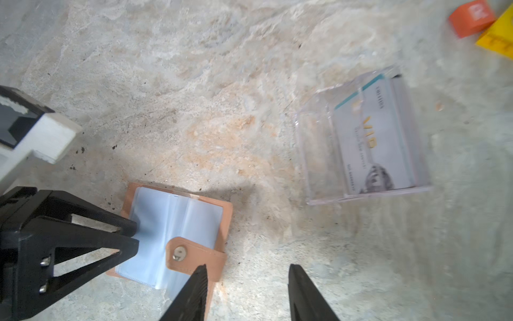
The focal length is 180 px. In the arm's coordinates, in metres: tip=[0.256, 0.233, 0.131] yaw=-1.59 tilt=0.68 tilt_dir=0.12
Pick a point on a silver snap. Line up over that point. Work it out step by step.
Silver snap: at (180, 252)
Going straight down, the gripper lands at: (257, 242)
Offset right in the picture ≈ -0.059 m
Offset up in the picture ≈ 0.002 m
Picture right, in the arm's axes = (cos(yaw), sin(yaw)) = (cos(-1.59), sin(-1.59)) = (-0.019, -1.000)
Picture up, in the arm's axes = (-sin(yaw), cos(yaw)) = (1.000, -0.019)
Move = offset right · picture right + offset up · picture up = -0.059 · (-0.019, -1.000) + 0.002 · (1.000, -0.019) = (0.003, 0.059) m
New position = tip + move = (0.256, 0.233) + (0.003, 0.059) = (0.259, 0.292) m
Length of the move = √(0.003² + 0.059²) = 0.059 m
Already lined up (within 0.02 m)? 0.059 ≥ 0.02, so no
